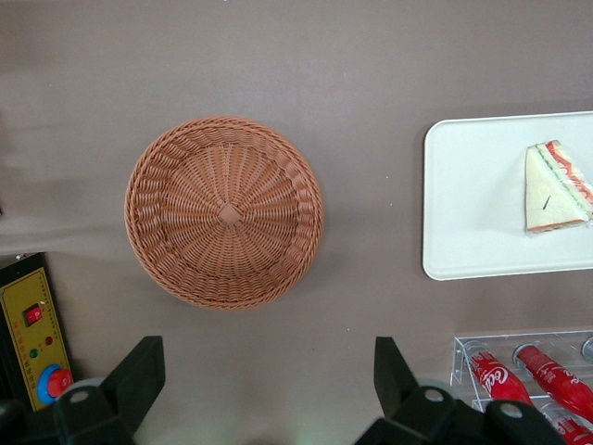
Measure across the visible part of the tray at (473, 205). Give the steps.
Physical span ≈ 26.7 cm
Edges: (502, 117), (512, 274)
Span in pixels = √((512 − 502)² + (274 − 117)²) = 157 px
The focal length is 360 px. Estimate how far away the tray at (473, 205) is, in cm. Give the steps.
Distance from the camera = focal length × physical span / span in pixels = 360 × 26.7 / 157 = 61.2 cm
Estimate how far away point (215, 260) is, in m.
0.590
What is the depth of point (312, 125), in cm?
55.9
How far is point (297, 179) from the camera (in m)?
0.547
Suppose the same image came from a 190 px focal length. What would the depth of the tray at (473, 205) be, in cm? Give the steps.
Distance from the camera = focal length × physical span / span in pixels = 190 × 26.7 / 157 = 32.3 cm
